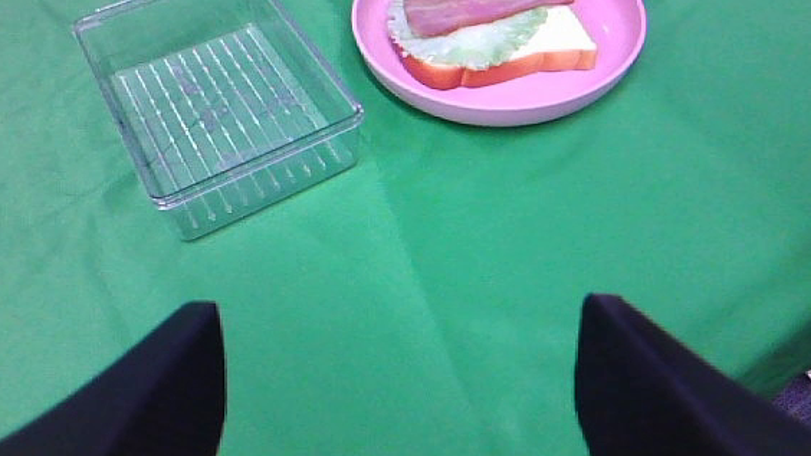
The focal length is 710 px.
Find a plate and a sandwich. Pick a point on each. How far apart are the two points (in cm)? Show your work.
Plate: pixel (608, 6), depth: about 53.5 cm
Sandwich: pixel (468, 26), depth: about 50.8 cm
Gap across the image: about 11.0 cm
Depth gap = 53.5 - 50.8 = 2.7 cm
Straight-line distance = sqrt(gap across the image^2 + depth gap^2) = sqrt(11.0^2 + 2.7^2) = 11.3 cm
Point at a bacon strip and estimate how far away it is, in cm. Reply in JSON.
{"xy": [436, 13], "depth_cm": 51.4}
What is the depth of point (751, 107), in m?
0.486
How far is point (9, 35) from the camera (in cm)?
56.1
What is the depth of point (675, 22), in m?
0.547
